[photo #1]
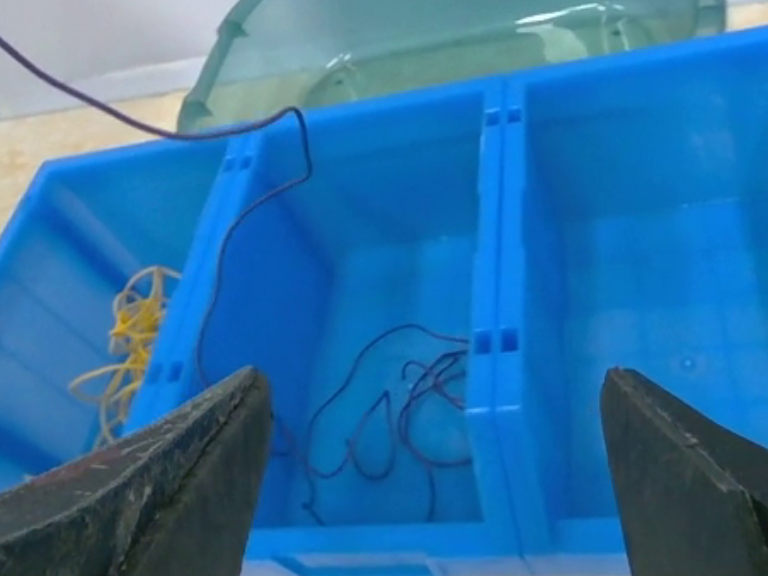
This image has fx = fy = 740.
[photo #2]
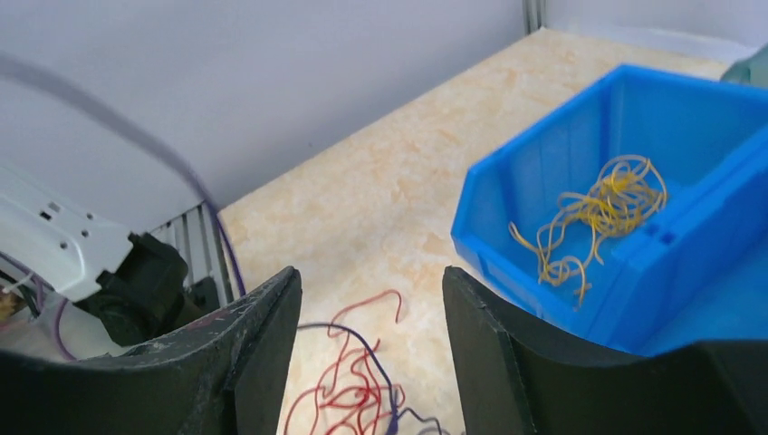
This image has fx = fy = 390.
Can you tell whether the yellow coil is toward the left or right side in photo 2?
Right
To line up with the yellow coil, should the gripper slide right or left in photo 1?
Left
